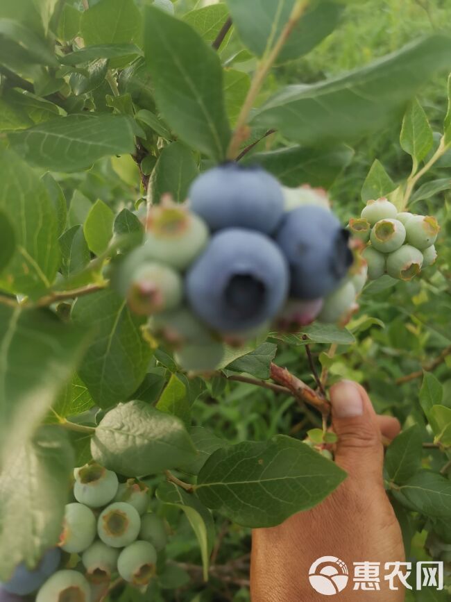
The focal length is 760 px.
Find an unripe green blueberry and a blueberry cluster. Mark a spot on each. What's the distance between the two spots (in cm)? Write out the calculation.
Unripe green blueberry: pixel (175, 235), depth ≈ 12.4 cm
Blueberry cluster: pixel (236, 262), depth ≈ 12.2 cm
Gap across the image ≈ 1.1 cm
Depth gap = 12.4 - 12.2 = 0.2 cm
Total distance = √(gap across the image² + depth gap²) = √(1.1² + 0.2²) = 1.1 cm
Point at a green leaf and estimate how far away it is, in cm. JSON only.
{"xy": [186, 82], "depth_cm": 14.7}
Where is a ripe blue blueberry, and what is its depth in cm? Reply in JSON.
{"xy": [237, 280], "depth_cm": 12.3}
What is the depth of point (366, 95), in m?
0.145
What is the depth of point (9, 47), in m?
0.182
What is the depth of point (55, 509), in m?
0.168
